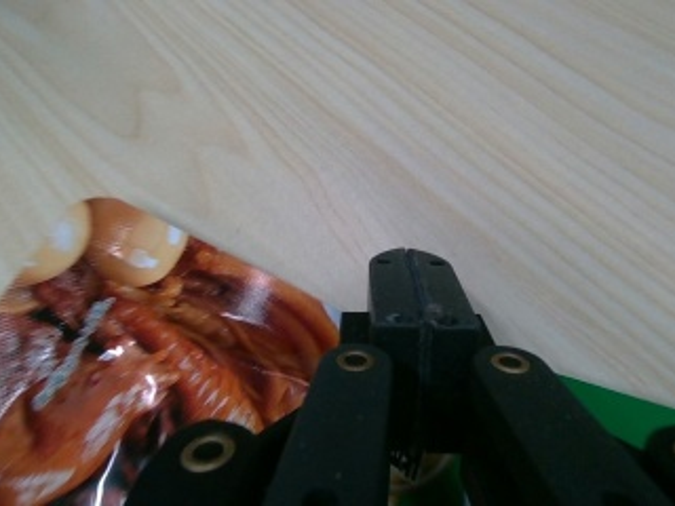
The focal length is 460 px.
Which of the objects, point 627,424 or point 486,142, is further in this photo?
point 486,142

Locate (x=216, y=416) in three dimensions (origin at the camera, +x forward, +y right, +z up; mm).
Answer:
(100, -26, -35)

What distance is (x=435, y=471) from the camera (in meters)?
0.078

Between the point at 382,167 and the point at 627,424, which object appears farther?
the point at 382,167

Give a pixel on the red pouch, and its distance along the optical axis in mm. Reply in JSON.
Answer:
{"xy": [125, 357], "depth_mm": 107}

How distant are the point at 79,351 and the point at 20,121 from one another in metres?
0.094

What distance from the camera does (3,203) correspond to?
0.140 m

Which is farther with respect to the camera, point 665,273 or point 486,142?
point 486,142

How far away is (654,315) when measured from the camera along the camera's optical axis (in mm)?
111

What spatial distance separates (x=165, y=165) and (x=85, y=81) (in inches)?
2.18

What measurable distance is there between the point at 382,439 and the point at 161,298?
7.7 centimetres

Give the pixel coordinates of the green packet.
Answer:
(652, 420)

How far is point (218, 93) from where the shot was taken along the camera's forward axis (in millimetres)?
160

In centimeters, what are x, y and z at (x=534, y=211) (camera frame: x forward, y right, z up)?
(12.9, 5.7, 1.2)

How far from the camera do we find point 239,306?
0.111 metres

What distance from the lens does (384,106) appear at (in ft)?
0.501

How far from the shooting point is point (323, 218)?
130 mm

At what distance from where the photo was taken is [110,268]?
12.0cm

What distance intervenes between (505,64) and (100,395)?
16.1 cm
